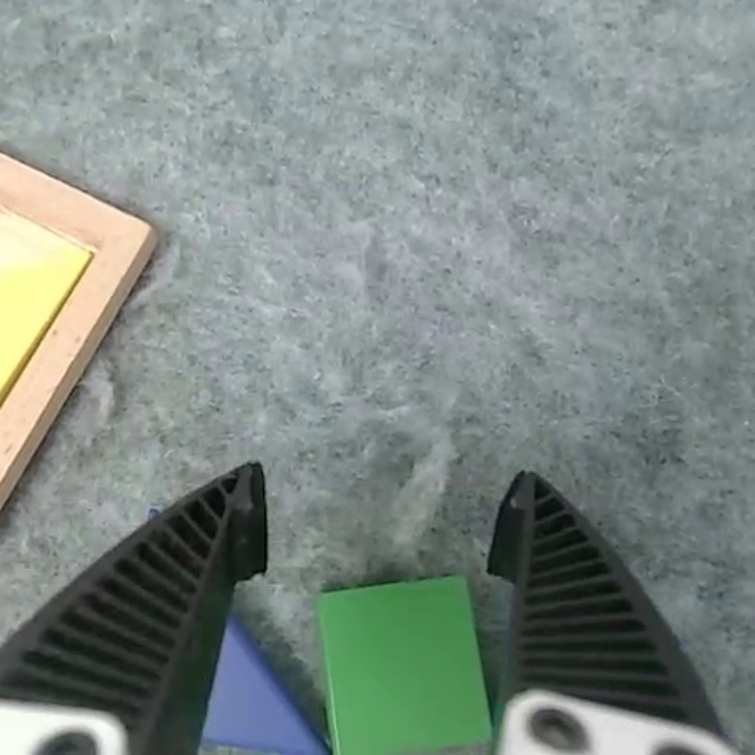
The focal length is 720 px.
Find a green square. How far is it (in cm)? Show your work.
Position in the image: (405, 684)
Edge pixels: (325, 677), (478, 658)
Size in pixels = √((478 - 325)² + (677 - 658)²) = 154 px
Physical size ≈ 3.6 cm
Distance = focal length × physical size / size in pixels = 720 × 3.6 / 154 = 16.8 cm
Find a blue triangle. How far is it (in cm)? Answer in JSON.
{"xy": [252, 714], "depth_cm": 17.1}
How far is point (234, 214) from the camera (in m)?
0.209
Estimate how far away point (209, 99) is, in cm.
21.8
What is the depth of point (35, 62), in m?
0.222
